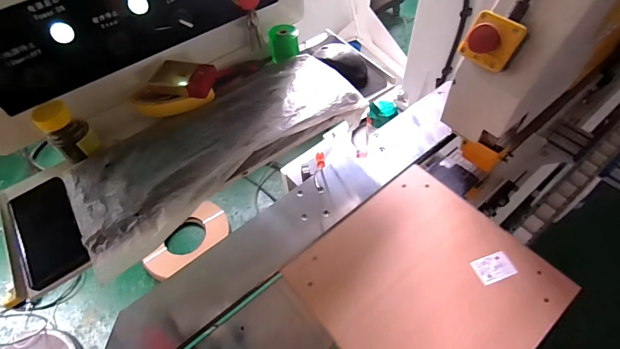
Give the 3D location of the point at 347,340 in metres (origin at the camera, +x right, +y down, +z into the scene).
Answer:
(0.055, 0.242, 0.501)

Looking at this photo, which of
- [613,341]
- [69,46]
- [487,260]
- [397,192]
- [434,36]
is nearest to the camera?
[69,46]

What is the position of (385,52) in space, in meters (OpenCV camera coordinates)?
(0.356, -0.573, 1.616)

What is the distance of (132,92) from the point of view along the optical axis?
1.845ft

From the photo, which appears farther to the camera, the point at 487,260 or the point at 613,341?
the point at 613,341

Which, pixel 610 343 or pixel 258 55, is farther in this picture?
pixel 610 343

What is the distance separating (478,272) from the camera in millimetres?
549

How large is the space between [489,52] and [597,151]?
0.405 m

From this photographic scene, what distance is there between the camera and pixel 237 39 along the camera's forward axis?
2.087 ft

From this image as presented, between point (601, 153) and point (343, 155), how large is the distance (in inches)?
25.03

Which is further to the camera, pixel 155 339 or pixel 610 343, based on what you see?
pixel 610 343

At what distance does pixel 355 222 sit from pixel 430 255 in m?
0.134

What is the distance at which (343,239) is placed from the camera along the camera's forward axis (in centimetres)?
58.3

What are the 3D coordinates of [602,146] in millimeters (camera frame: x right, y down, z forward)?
(604, -57, 708)

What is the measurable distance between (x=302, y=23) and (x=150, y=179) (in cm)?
126.3

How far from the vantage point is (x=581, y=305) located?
4.580ft

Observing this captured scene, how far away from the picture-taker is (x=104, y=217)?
0.458 meters

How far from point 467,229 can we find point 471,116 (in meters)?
0.198

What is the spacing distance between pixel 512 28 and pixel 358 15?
115.7cm

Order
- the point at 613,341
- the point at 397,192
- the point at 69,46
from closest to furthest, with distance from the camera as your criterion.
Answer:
the point at 69,46 → the point at 397,192 → the point at 613,341

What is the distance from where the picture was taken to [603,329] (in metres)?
1.349

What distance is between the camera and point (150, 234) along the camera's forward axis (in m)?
0.443

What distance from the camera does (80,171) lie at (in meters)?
0.515
